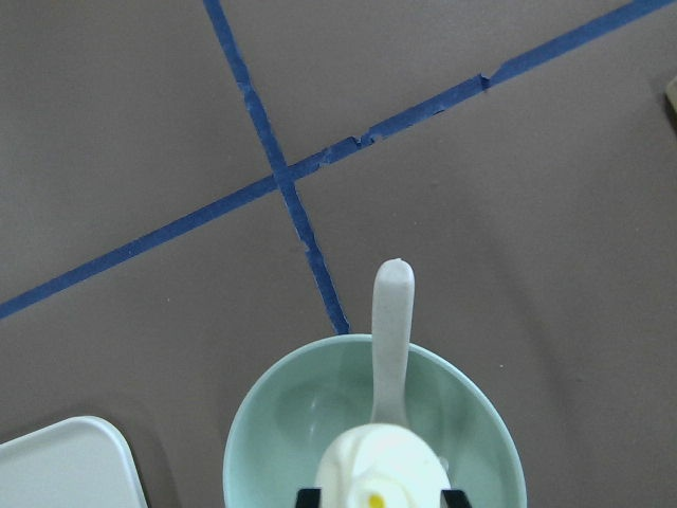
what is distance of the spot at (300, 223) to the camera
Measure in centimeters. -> 29.2
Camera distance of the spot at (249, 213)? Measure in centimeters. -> 30.0
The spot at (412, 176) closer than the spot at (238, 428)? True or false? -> false
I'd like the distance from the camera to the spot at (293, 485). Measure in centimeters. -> 25.4
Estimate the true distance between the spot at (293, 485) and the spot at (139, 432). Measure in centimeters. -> 11.8
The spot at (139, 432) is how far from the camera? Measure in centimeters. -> 31.0
